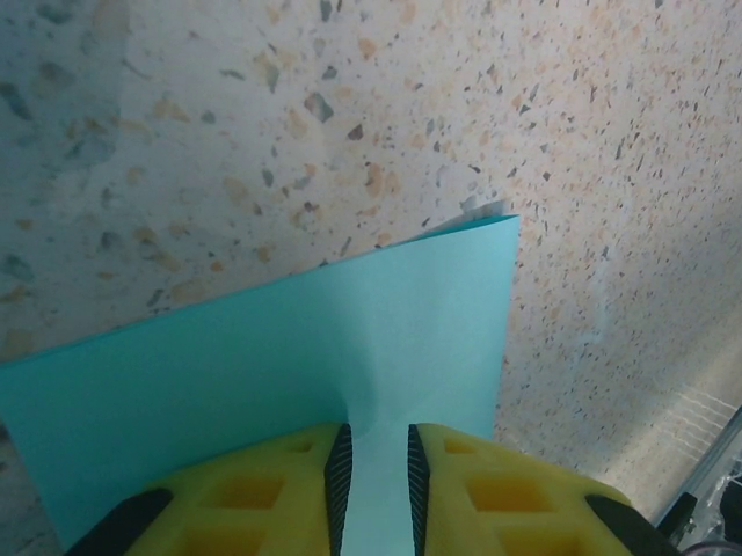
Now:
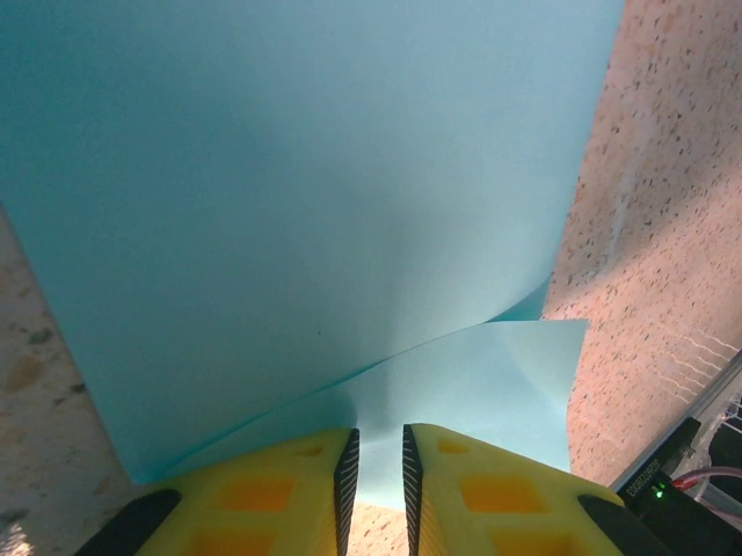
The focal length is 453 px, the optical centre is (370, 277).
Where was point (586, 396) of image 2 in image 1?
hidden
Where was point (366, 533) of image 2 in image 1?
out of view
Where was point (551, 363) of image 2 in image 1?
hidden
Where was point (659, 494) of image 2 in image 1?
out of view
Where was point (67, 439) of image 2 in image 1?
out of view
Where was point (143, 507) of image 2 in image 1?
on the gripper
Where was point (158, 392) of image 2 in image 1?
out of view
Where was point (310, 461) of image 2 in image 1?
on the gripper
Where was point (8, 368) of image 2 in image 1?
out of view
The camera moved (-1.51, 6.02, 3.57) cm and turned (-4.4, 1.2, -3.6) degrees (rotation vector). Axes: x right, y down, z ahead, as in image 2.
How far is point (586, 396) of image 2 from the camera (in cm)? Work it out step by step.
Same point in image 1: hidden, so can't triangulate
Depth by eye: about 18.3 cm
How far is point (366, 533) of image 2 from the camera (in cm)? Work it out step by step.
Same point in image 1: out of view, so can't triangulate
Depth by eye: about 11.6 cm
